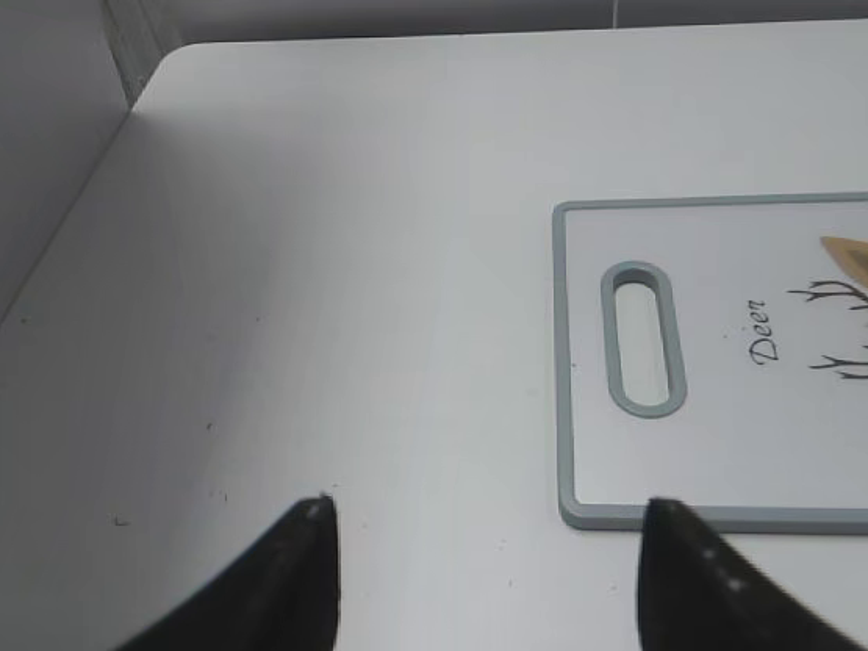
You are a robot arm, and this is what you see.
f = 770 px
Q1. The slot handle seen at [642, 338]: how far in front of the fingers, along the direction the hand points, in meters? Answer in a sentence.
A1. Measured along the approach axis, the fingertips are short of the slot handle seen at [642, 338] by 0.294 m.

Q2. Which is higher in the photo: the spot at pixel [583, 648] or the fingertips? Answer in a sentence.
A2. In the photo, the fingertips appear higher than the spot at pixel [583, 648].

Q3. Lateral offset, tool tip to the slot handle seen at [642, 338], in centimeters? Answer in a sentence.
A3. The left/right gap between the gripper fingers and the slot handle seen at [642, 338] measures 8.7 cm right.

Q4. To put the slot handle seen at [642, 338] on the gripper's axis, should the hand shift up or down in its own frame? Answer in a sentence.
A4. In gripper coordinates, pointing straight at the slot handle seen at [642, 338] requires the gripper to move down.

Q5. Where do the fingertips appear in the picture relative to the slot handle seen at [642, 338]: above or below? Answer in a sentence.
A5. The fingertips appear below the slot handle seen at [642, 338] in the picture.

